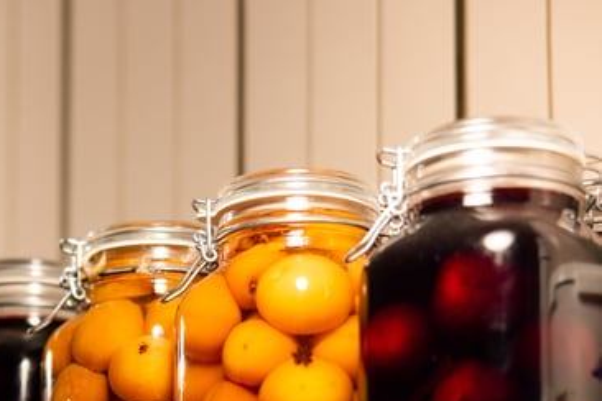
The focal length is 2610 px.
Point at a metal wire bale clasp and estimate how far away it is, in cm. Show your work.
Pixel: (387, 204)
Edge pixels: (361, 257), (403, 148)
Apparent size = √((403 - 361)² + (257 - 148)²) = 117 px
Actual size ≈ 6.5 cm
Depth = focal length · actual size / apparent size = 2610 · 6.5 / 117 = 145.0 cm
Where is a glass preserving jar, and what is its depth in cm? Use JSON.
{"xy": [272, 359], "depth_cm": 141.4}
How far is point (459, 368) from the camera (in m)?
1.323
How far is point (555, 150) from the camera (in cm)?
137.4
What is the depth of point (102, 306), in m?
1.571
